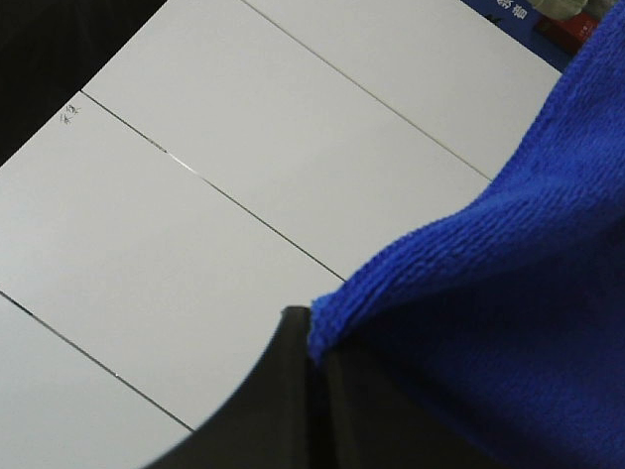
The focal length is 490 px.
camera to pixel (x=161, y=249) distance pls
37.1 in
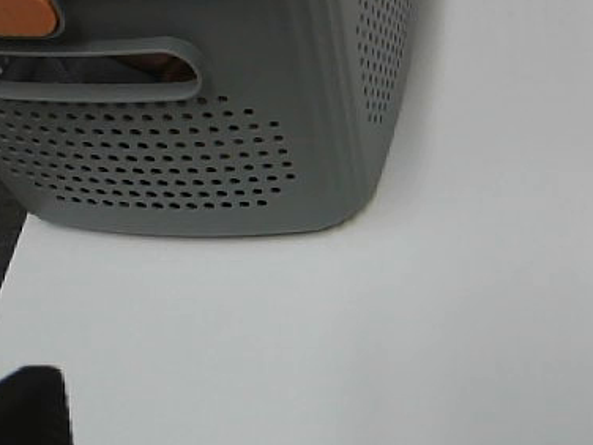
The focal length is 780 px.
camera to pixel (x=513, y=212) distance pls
17.9 in
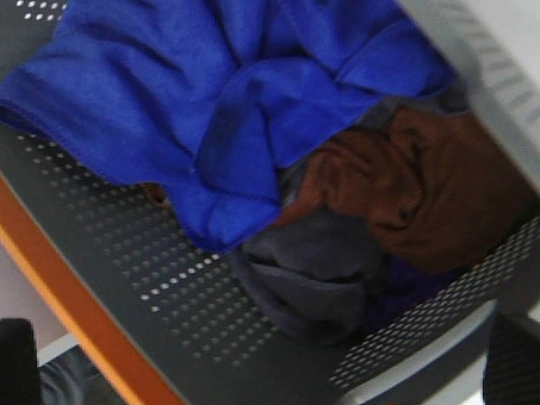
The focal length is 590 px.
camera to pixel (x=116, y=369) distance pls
13.5 in
